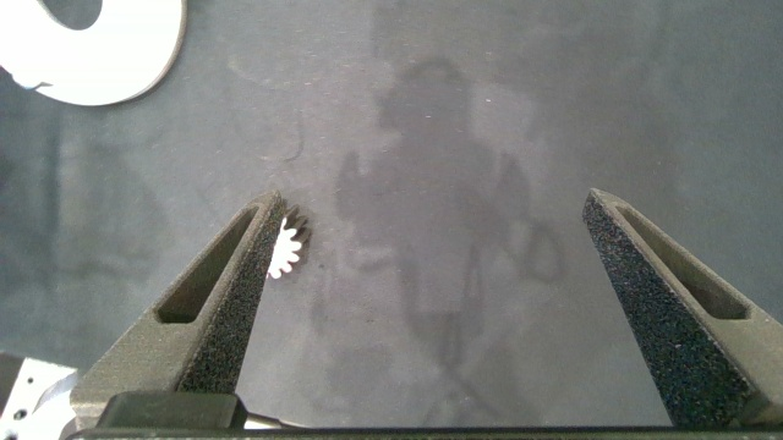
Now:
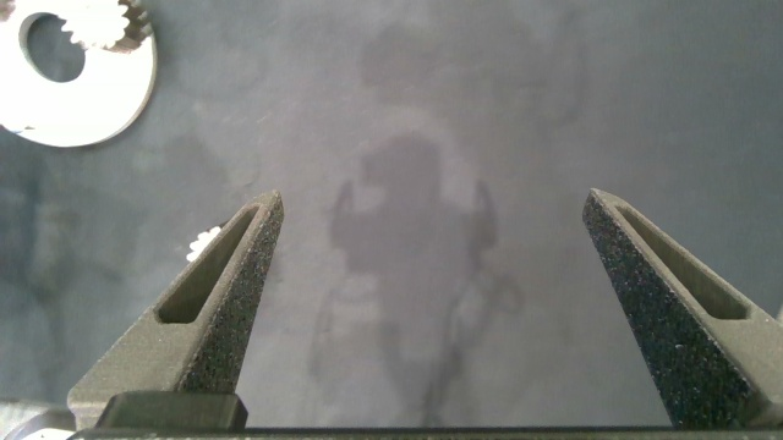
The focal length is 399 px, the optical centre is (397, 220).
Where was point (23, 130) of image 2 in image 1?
[39, 86]
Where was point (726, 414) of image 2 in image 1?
on the gripper
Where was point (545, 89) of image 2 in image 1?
[653, 59]
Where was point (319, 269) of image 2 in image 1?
[367, 256]
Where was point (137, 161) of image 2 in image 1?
[166, 125]
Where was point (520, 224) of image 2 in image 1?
hidden
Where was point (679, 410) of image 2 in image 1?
on the gripper
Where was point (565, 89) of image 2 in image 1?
[679, 60]
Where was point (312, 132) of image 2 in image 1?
[367, 100]
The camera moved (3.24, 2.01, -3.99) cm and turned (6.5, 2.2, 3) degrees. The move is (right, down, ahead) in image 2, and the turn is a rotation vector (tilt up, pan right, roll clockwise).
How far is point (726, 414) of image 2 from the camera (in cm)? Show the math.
Match in image 1: it moves with the camera, so can't triangulate
Estimated depth ≈ 7.0 cm
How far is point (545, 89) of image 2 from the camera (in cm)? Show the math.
Match in image 1: (653, 59)
Lens distortion: small
Without the rotation = (653, 59) rotated by (-6.5, -2.2, -3) degrees = (616, 101)
Shift in x = 616 - 545 = 71 px
Pixels from centre = 616 - 397 = 219 px
Depth = (focal length × move right - pixels from centre × move ahead) / shift = (399 × 3.24 - 219 × (-3.99)) / 71 = (1292.76 - (-873.81)) / 71 = 2166.57 / 71 = 30.5 cm
